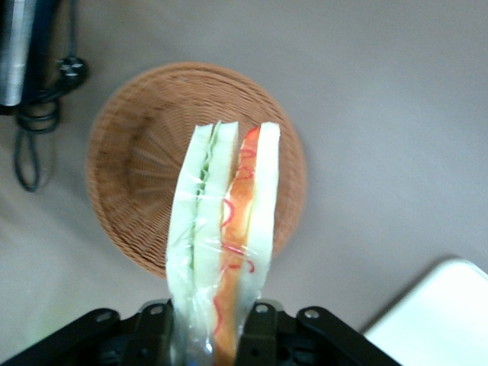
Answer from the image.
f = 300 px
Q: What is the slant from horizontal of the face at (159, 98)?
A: Approx. 50 degrees.
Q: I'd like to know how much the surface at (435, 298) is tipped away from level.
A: Approx. 0 degrees.
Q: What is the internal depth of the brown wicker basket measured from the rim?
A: Approx. 1.9 inches.
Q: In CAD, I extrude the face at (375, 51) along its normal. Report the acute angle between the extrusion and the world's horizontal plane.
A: Approx. 90 degrees.
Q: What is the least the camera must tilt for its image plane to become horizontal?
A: Approx. 13 degrees.
